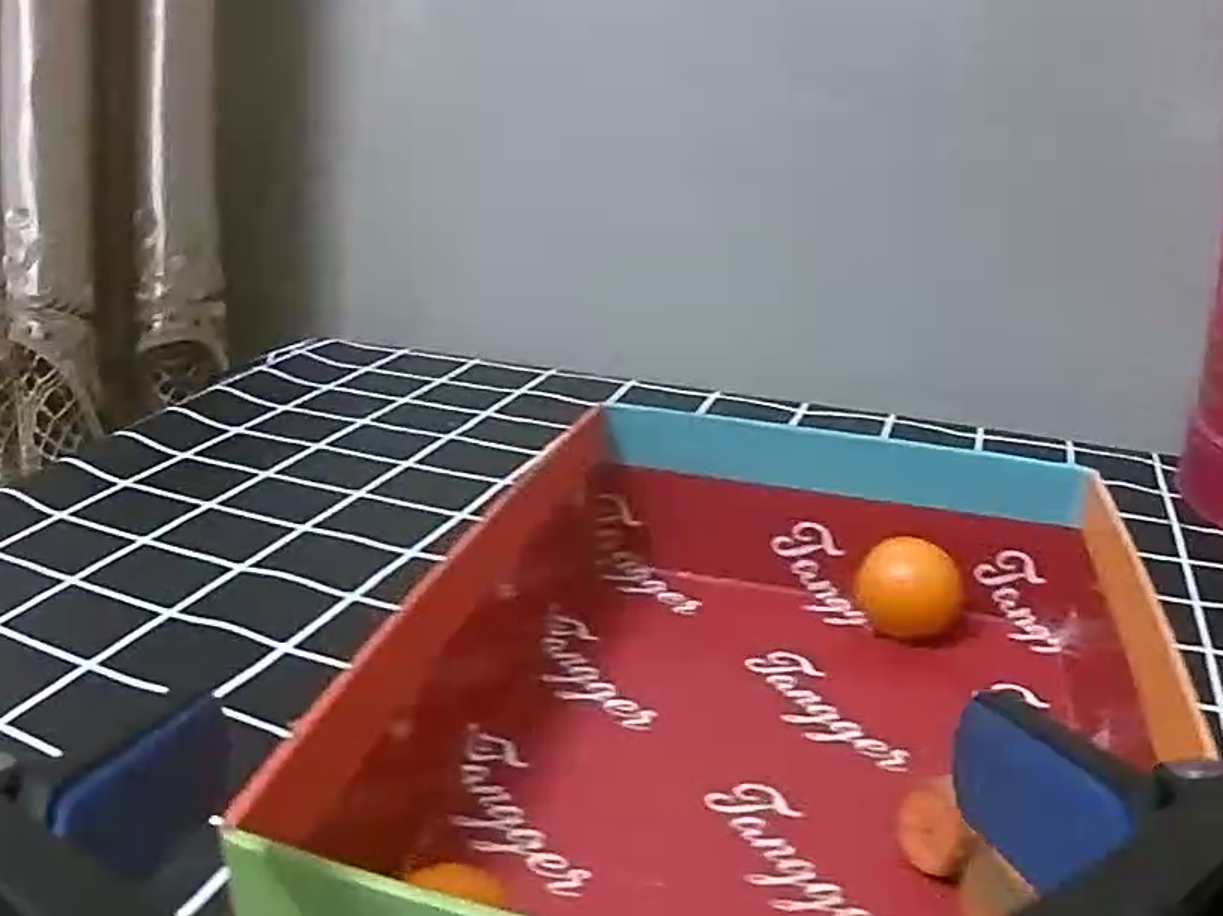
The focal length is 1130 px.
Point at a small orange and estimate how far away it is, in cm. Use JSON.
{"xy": [911, 592], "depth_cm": 32.8}
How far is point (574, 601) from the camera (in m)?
0.348
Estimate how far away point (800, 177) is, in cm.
58.1
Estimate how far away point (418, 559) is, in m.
0.386
